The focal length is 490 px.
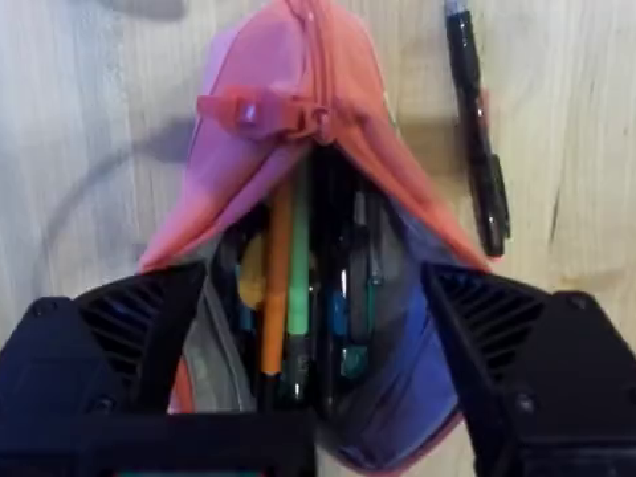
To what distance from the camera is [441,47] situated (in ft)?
0.801

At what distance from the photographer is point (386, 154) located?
179 mm

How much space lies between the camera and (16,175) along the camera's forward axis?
24.3 cm

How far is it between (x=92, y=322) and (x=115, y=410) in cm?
4.6

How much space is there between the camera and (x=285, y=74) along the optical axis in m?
0.178

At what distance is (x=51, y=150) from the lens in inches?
9.51

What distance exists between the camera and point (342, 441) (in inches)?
9.67

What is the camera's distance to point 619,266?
0.285 meters

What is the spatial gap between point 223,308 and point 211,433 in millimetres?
119

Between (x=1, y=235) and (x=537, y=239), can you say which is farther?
(x=537, y=239)

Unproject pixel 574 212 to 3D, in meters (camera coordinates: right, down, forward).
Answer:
(0.143, -0.015, 0.273)

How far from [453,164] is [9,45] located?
228mm

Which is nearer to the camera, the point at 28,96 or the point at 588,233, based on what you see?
the point at 28,96

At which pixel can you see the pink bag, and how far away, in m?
(276,80), 0.178 m

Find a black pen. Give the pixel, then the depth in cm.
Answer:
[472, 133], 25.2 cm

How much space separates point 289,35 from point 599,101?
17.8 centimetres

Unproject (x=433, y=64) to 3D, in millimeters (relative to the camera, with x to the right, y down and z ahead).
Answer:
(59, -89, 246)

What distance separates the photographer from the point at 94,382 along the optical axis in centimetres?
13.6
